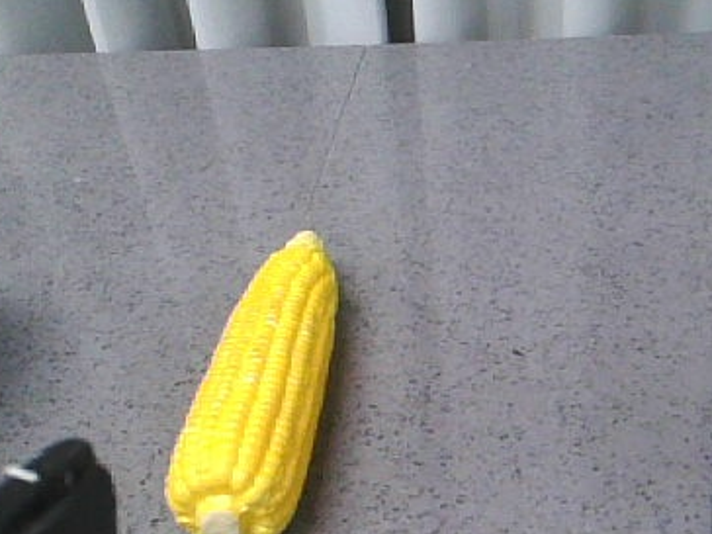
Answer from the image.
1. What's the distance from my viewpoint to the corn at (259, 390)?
About 36.7 cm.
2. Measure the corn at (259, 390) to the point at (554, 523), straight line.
approx 12.1 cm
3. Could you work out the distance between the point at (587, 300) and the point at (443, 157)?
They're about 16.4 cm apart.
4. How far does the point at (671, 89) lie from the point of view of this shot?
63.3 cm, roughly.
